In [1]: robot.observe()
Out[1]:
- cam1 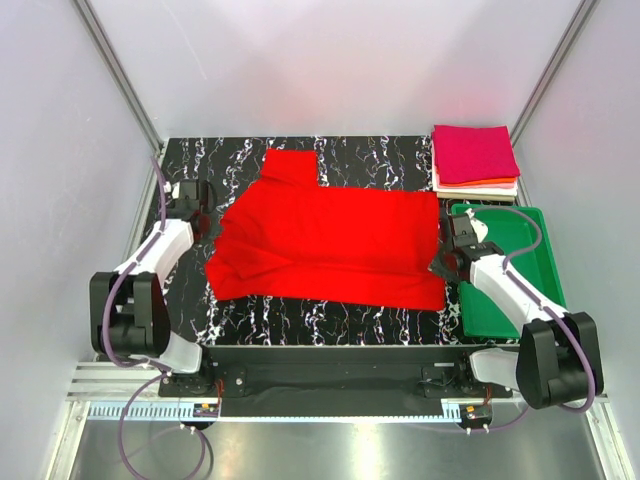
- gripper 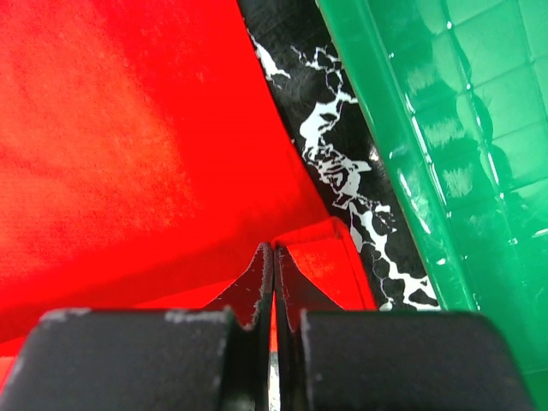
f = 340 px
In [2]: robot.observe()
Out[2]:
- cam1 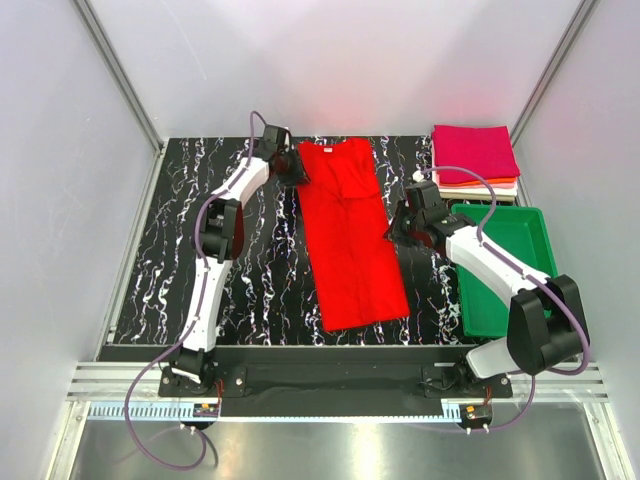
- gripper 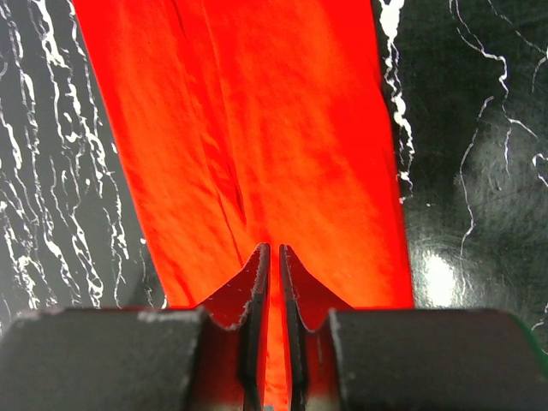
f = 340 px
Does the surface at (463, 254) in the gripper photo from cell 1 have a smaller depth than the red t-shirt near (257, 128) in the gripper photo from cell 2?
yes
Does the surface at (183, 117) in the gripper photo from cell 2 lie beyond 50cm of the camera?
no
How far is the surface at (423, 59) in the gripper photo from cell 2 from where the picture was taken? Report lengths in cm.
19.8
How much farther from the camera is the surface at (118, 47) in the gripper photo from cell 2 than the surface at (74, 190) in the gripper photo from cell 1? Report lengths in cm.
7.4
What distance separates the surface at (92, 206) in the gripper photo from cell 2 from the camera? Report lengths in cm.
35.9
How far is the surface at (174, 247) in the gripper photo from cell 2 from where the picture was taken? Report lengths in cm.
31.5
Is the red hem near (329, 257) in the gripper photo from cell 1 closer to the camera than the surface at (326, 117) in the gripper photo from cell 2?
yes
